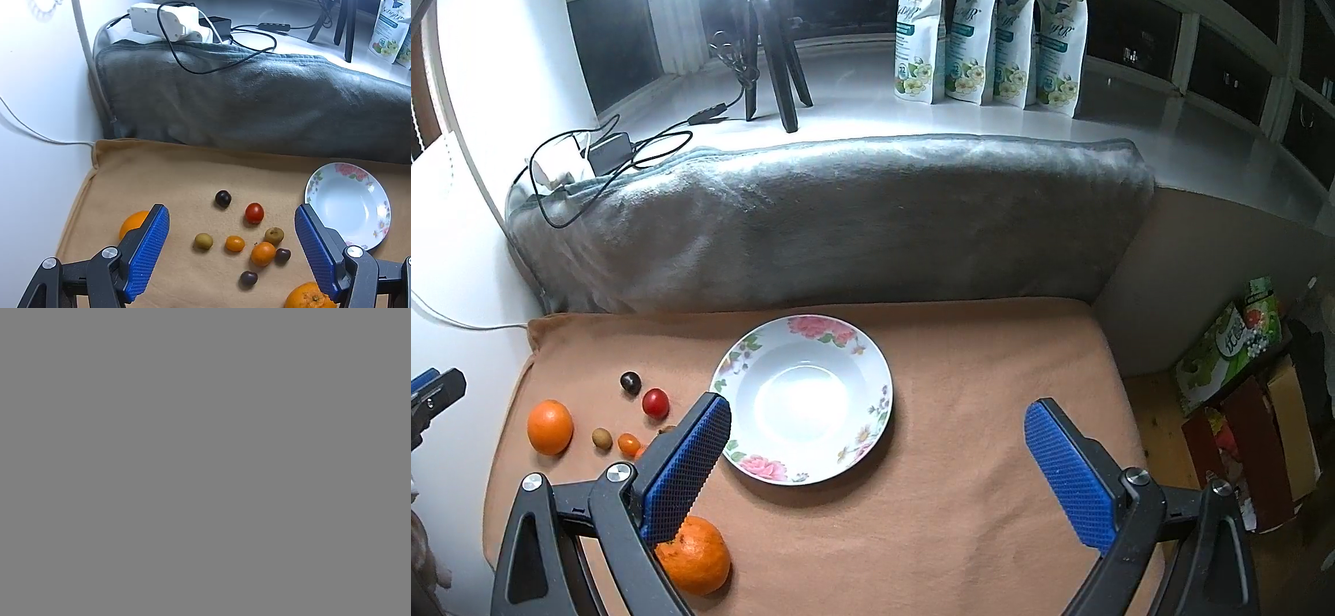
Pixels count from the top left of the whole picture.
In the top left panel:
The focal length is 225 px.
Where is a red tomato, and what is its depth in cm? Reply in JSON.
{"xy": [254, 213], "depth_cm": 34.0}
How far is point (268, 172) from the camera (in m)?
0.419
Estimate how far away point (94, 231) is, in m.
0.312
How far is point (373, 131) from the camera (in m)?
0.365
